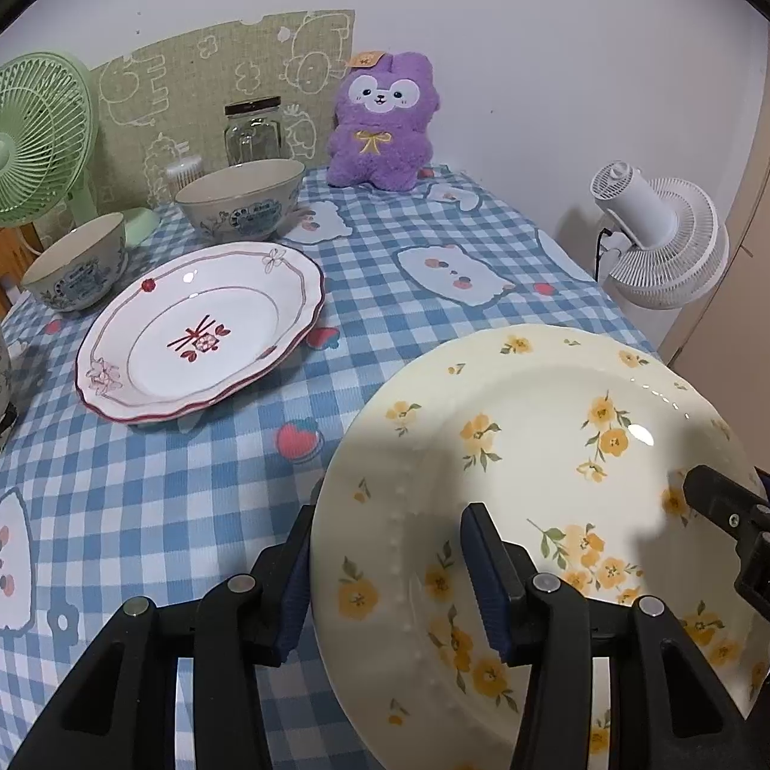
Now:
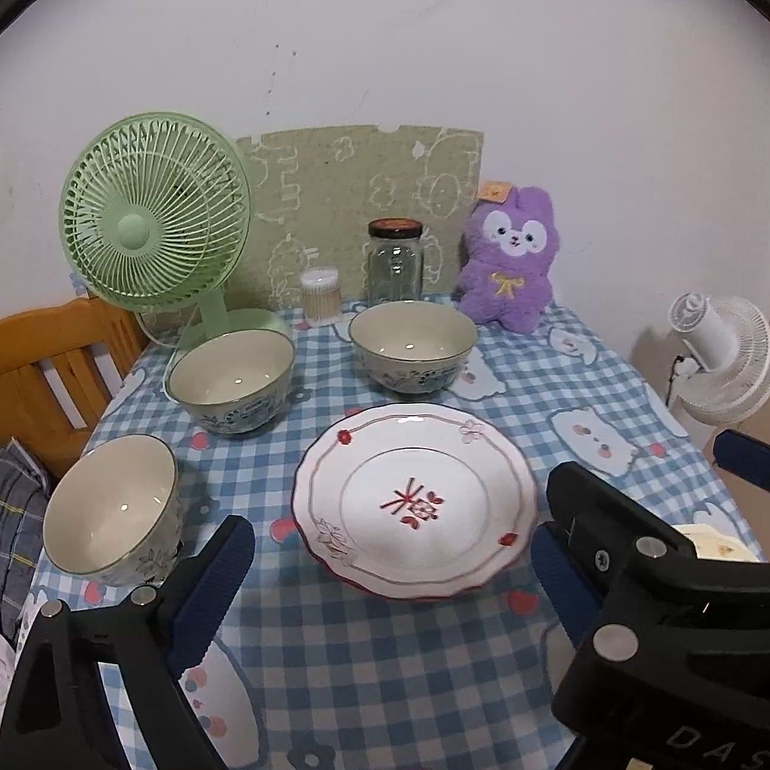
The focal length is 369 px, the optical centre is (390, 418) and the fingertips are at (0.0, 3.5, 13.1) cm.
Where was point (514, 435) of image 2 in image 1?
[344, 269]
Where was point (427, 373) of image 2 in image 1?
[236, 212]
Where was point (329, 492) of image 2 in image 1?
[122, 337]
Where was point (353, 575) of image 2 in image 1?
[98, 400]
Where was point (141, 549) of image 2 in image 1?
out of view
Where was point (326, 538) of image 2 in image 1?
[95, 373]
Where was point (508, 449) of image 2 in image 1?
[306, 269]
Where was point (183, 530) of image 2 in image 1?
[17, 398]
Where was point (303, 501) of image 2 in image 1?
[89, 345]
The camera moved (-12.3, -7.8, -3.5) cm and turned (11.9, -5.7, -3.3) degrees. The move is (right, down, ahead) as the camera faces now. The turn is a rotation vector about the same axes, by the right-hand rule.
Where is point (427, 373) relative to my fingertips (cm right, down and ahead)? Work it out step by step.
Match in image 1: (236, 212)
Lens distortion: too large to triangulate
Depth by eye ~ 32.5 cm
Right of the camera = (x - centre x) * depth / focal length = (427 - 390) * 32.5 / 369 = 3.3 cm
Down from the camera = (y - centre y) * depth / focal length = (373 - 418) * 32.5 / 369 = -4.0 cm
From the fingertips = (right, down, depth) - fingertips = (3.3, -4.0, 32.5) - (0.0, 3.5, 13.1) = (3.3, -7.5, 19.4) cm
If I closed now, would that point be between the fingertips? no
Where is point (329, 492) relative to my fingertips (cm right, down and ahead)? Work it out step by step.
Match in image 1: (122, 337)
Lens distortion: too large to triangulate
Depth by eye ~ 27.3 cm
Right of the camera ~ -4.6 cm
Down from the camera ~ 5.6 cm
From the fingertips = (right, down, depth) - fingertips = (-4.6, 5.6, 27.3) - (0.0, 3.5, 13.1) = (-4.6, 2.1, 14.2) cm
If I closed now, would that point be between the fingertips? no
